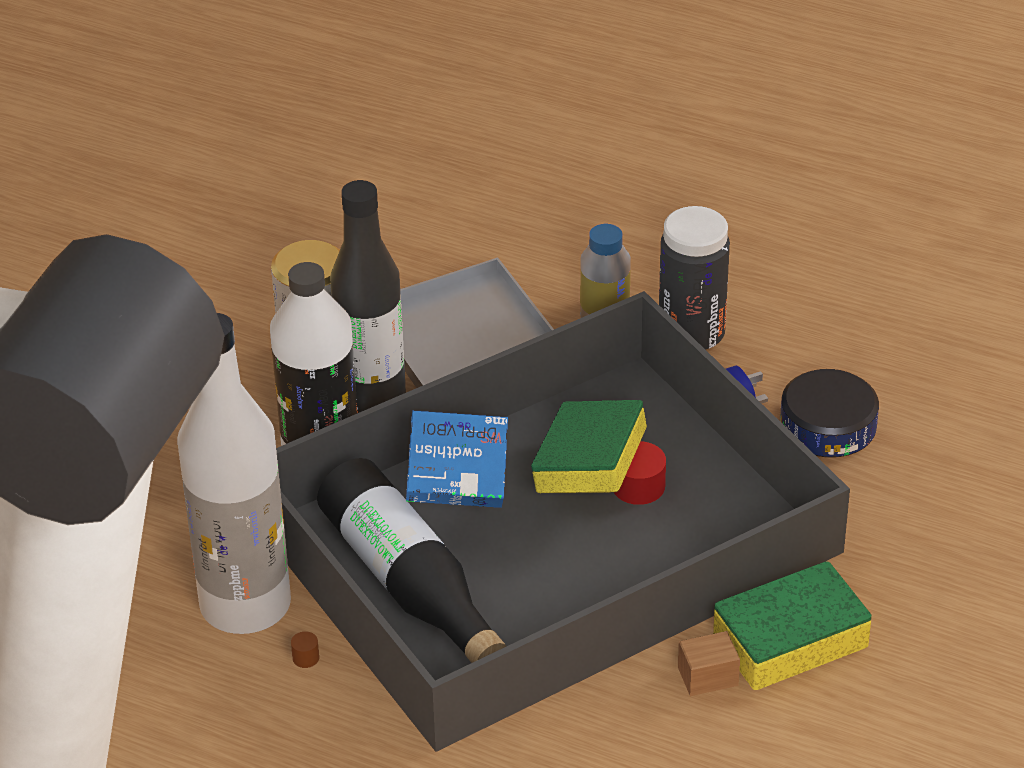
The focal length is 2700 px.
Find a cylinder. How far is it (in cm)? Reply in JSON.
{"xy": [644, 476], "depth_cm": 229.2}
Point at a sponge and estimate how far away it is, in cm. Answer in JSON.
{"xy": [793, 624], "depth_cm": 215.8}
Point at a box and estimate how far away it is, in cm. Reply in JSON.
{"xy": [457, 459], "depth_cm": 223.3}
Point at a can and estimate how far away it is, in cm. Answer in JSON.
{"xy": [830, 412], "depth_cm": 234.6}
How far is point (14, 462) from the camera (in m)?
1.443
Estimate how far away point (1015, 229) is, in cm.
258.4
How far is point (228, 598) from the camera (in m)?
2.183
